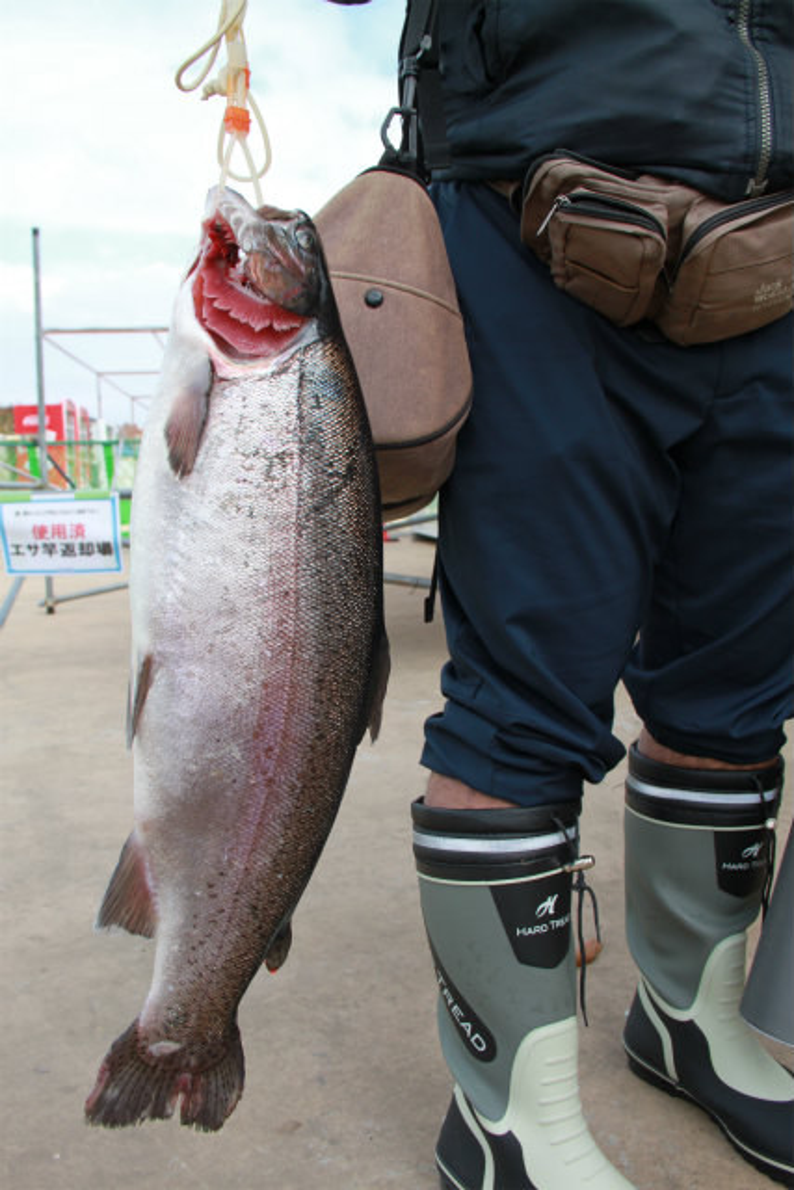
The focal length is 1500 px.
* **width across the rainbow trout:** 0.184m
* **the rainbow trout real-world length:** 0.684m
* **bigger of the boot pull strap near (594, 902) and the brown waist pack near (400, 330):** the brown waist pack
